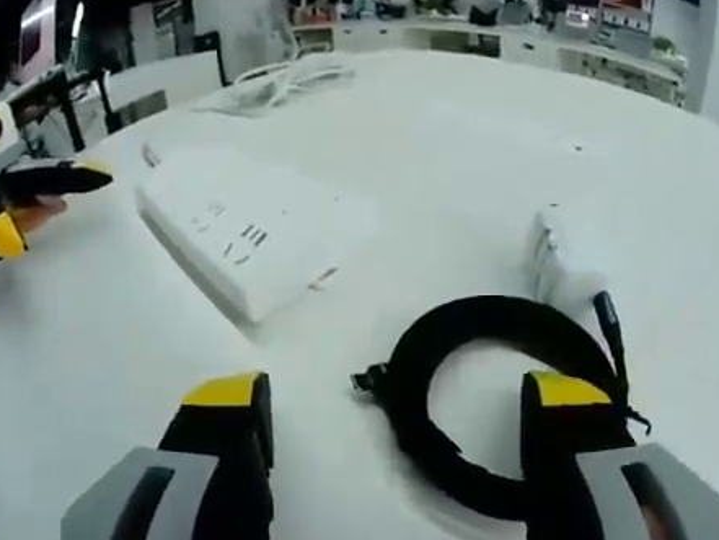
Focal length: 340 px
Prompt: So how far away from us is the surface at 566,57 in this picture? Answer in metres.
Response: approx. 1.681 metres

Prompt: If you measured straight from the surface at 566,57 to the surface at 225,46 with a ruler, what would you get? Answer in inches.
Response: approx. 143.0 inches

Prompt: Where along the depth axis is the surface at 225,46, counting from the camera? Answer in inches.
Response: approx. 128.2 inches

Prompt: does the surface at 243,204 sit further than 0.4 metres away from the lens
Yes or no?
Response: no

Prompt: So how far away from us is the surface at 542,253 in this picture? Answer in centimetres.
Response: approx. 14.7 centimetres

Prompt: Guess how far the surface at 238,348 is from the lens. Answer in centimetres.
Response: approx. 16.2 centimetres

